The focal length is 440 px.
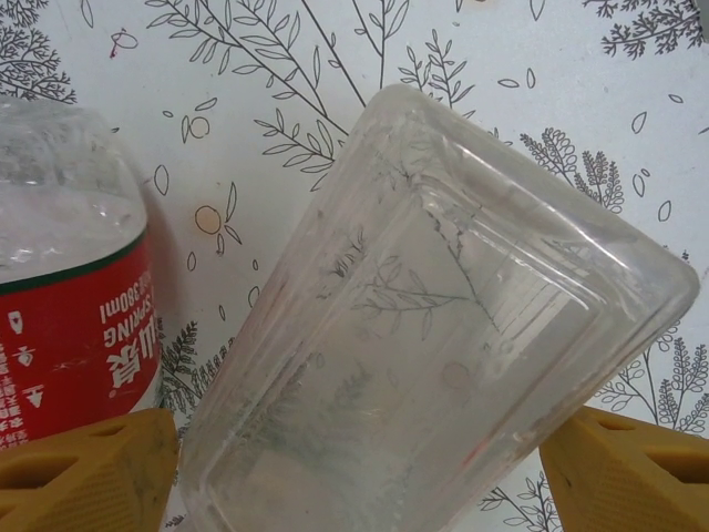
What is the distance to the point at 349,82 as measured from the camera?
0.381 ft

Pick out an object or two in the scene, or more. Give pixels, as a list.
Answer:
- clear square bottle [443,321]
- red-labelled bottle [67,321]

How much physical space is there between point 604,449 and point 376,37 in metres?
0.105

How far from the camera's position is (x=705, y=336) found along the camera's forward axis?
0.123 m

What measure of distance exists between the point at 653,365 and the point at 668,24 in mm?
91

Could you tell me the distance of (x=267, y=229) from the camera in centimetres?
12.9

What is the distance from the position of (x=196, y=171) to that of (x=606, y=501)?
0.122m

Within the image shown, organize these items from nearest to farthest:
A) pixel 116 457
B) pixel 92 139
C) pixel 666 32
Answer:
pixel 116 457 → pixel 666 32 → pixel 92 139

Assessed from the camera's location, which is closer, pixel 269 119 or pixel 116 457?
pixel 116 457

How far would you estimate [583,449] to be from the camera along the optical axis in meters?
0.078

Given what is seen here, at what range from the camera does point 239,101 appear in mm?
120

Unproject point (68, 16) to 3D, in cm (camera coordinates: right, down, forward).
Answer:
(-7.8, -6.9, 11.9)

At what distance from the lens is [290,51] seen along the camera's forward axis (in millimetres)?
116

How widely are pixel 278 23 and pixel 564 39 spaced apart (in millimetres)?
73

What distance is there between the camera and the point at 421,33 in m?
0.111

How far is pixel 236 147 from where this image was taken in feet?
0.405

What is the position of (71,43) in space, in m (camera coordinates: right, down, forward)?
(-0.078, -0.062, 0.121)

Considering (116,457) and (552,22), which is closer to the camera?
(116,457)
